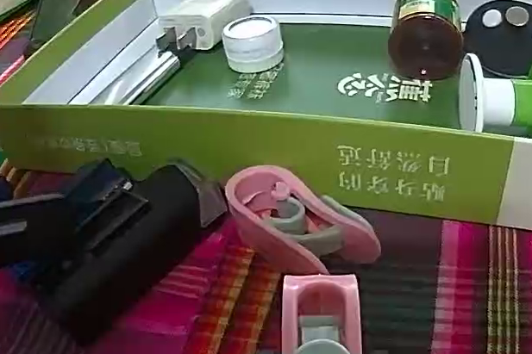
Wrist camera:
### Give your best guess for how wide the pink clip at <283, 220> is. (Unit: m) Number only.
0.024

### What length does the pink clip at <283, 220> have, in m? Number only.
0.043

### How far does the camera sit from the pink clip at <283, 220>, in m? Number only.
0.154

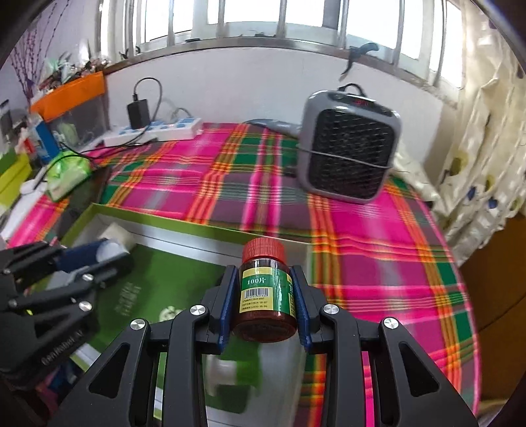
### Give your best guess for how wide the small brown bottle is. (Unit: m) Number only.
0.026

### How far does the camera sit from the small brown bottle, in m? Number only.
0.079

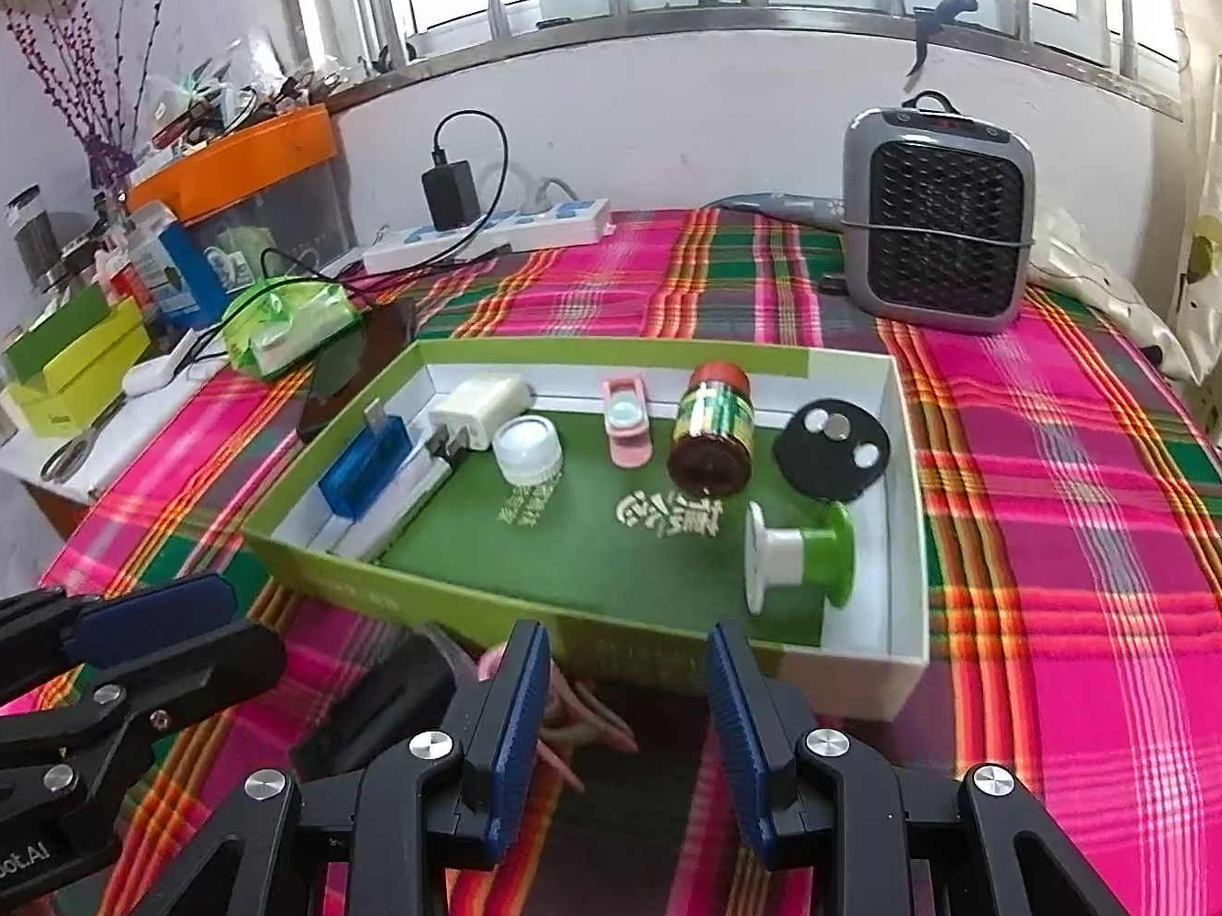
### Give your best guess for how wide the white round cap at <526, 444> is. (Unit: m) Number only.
0.027

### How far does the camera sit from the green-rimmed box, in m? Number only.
0.197

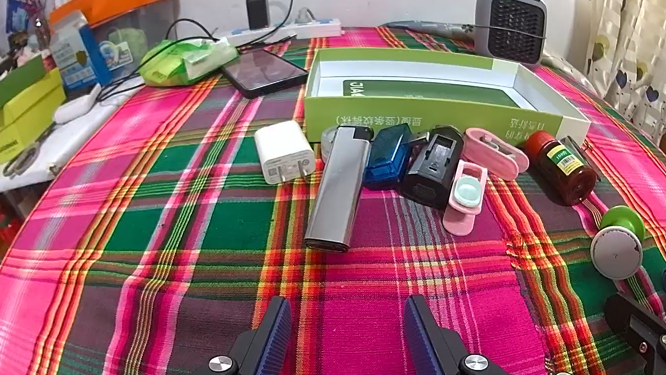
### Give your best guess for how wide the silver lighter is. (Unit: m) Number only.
0.021

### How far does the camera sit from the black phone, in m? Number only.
0.317

